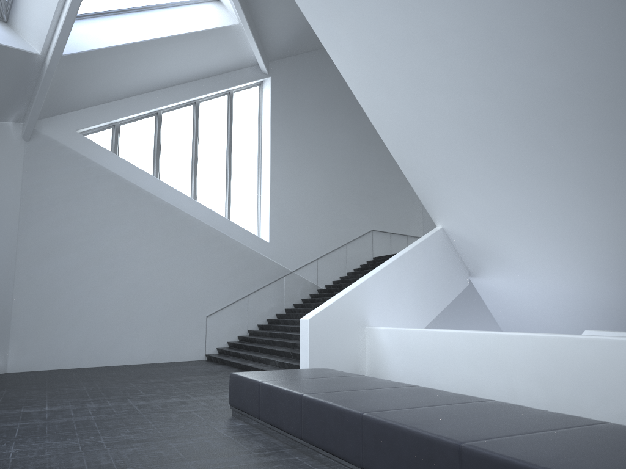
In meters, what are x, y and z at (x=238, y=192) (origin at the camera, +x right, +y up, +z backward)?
(-2.50, 1.43, -18.26)

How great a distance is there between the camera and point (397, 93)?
11.1 metres

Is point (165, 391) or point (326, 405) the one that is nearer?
point (326, 405)

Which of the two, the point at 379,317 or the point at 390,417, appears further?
the point at 379,317

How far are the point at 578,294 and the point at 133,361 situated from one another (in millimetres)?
11313

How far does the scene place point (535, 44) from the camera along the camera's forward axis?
25.1ft

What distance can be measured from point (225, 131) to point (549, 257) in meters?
11.0

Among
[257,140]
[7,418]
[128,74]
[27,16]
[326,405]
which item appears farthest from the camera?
[257,140]

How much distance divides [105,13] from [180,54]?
225cm

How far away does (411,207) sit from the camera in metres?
23.6

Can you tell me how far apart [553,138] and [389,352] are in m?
4.94

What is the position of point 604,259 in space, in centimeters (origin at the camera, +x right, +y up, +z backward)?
(572, -50, -1063)

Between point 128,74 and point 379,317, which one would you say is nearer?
point 379,317

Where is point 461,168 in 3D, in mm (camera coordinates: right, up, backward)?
(3203, 1427, -11664)

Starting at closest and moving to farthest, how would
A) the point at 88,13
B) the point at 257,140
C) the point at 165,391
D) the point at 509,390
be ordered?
the point at 509,390 → the point at 165,391 → the point at 88,13 → the point at 257,140

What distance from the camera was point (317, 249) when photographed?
771 inches

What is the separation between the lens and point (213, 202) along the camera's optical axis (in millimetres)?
17537

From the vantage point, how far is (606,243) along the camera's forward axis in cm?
1017

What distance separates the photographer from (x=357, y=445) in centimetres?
441

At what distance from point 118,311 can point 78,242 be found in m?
2.09

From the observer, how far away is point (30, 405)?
26.7 feet

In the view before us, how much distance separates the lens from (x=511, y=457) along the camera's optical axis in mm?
3042

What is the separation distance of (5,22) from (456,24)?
31.6ft
